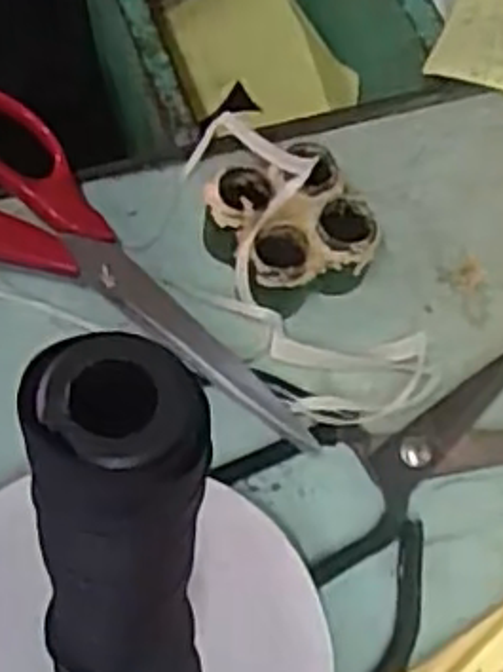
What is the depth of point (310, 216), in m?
0.400
